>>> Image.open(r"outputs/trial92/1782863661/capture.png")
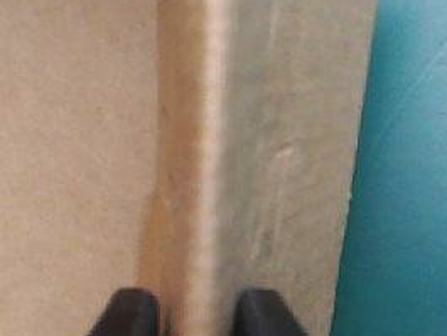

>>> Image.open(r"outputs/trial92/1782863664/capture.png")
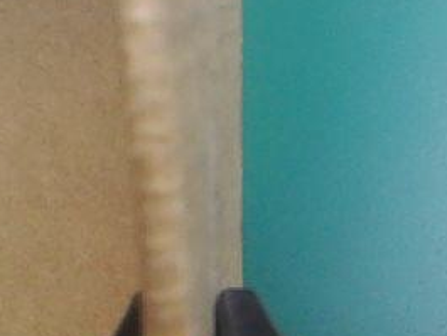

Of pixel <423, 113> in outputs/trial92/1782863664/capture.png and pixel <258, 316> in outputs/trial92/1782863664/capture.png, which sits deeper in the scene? pixel <423, 113> in outputs/trial92/1782863664/capture.png
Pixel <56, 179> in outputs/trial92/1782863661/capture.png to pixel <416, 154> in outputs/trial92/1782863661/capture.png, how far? around 9.5 centimetres
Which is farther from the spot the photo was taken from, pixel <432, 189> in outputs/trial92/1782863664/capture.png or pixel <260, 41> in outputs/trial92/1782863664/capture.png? pixel <260, 41> in outputs/trial92/1782863664/capture.png
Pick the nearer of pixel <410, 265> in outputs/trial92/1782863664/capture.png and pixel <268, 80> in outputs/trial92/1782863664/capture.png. pixel <410, 265> in outputs/trial92/1782863664/capture.png
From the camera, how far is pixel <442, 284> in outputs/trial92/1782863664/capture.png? around 41.9 centimetres
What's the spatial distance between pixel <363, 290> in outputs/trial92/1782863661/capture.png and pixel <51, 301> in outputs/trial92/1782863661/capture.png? around 8.4 centimetres
